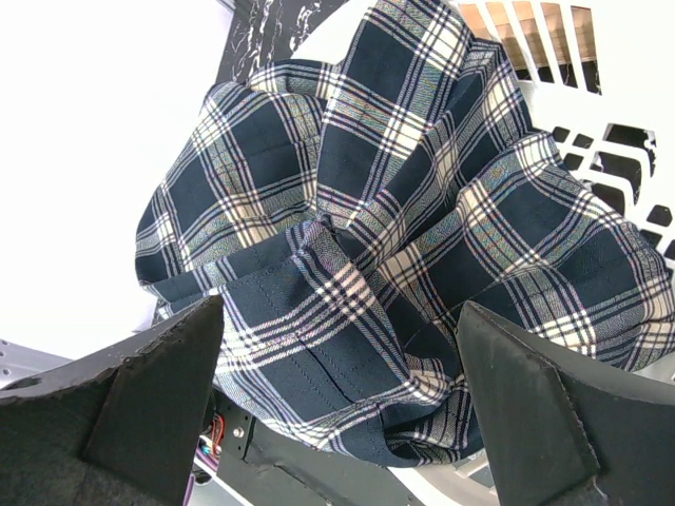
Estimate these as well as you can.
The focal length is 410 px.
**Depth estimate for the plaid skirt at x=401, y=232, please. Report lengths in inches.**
About 11.9 inches

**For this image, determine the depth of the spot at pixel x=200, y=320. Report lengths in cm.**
About 12.7 centimeters

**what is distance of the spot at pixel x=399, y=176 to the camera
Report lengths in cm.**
About 28.5 centimeters

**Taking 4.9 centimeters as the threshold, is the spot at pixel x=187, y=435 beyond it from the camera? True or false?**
True

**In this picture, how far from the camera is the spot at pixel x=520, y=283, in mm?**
About 288 millimeters

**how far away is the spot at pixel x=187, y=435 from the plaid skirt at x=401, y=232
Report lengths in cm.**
About 21.7 centimeters

